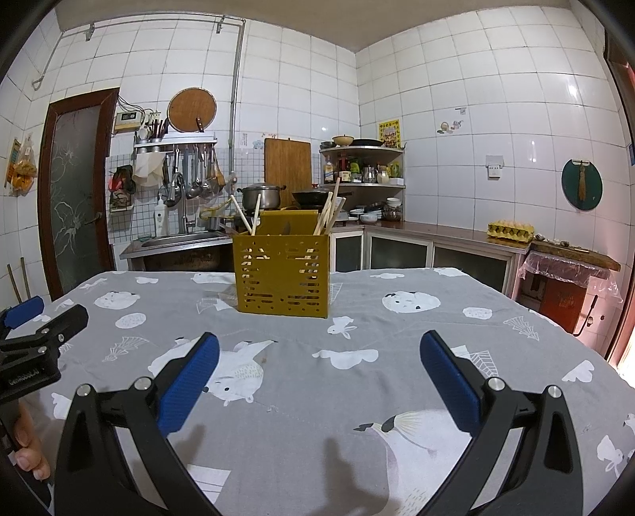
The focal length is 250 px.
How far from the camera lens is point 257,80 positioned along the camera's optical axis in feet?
5.21

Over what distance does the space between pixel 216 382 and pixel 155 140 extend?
1644mm

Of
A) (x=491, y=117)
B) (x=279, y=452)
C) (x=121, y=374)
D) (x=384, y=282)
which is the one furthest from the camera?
(x=491, y=117)

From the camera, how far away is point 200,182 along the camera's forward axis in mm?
1486

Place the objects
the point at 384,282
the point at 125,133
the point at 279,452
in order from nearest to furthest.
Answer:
the point at 279,452
the point at 384,282
the point at 125,133

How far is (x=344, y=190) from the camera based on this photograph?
212.5 centimetres

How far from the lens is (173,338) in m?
0.30

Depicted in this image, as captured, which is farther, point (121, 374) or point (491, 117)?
point (491, 117)

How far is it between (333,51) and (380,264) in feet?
7.50

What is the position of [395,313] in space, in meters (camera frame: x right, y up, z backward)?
(0.128, -0.091, -0.381)

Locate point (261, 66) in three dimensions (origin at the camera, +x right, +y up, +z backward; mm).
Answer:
(-474, 1625, -1571)

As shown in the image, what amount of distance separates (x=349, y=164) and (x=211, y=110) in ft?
4.13

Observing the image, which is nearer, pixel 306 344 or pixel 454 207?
pixel 306 344

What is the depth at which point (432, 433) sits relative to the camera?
152 millimetres

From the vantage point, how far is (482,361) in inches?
9.09

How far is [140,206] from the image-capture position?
1314mm

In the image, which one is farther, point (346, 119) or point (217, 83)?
point (346, 119)

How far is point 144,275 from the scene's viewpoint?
0.55m

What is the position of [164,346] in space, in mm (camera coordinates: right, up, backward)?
(-212, -121, -274)

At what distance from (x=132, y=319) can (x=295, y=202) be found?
167.6 centimetres

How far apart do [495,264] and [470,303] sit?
0.88 m

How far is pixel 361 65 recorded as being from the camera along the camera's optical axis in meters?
2.07

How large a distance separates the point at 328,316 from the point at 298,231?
0.16 meters
